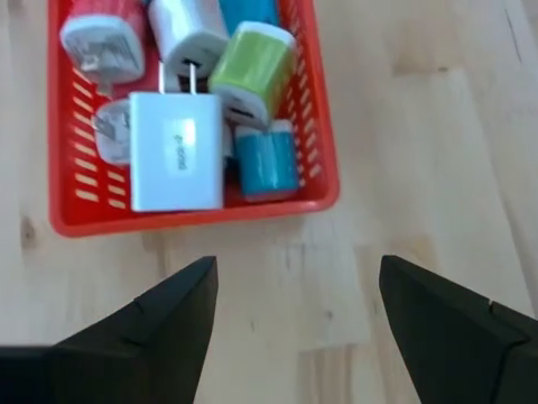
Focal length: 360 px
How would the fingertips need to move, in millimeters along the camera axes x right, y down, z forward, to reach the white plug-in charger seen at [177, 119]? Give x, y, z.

(-44, -51, 27)

